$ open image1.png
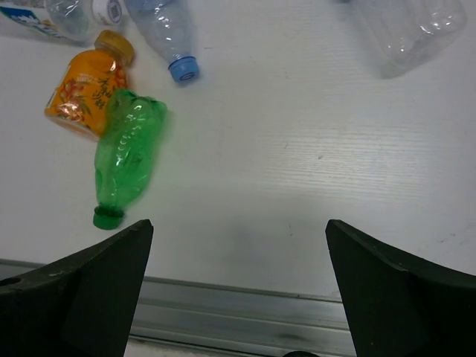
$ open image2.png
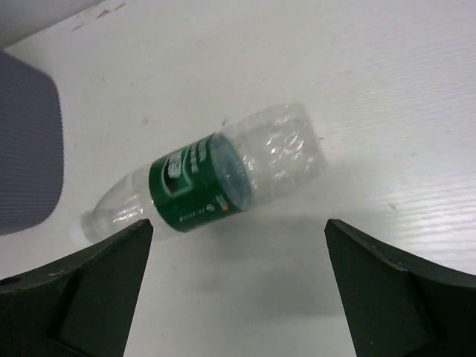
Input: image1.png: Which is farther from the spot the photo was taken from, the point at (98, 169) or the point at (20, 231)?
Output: point at (20, 231)
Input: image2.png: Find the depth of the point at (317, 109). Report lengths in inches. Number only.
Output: 9.3
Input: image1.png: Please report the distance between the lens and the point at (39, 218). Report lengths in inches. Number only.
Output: 14.8
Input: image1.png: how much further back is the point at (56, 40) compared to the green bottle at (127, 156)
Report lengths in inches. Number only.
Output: 2.8
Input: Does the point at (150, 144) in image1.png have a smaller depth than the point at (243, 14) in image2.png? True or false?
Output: False
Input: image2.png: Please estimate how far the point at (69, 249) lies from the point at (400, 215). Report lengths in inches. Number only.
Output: 12.8
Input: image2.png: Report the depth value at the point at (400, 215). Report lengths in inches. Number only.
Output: 8.2
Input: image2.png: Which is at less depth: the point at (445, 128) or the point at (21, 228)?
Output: point at (445, 128)
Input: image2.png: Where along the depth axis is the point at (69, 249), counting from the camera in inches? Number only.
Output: 12.5
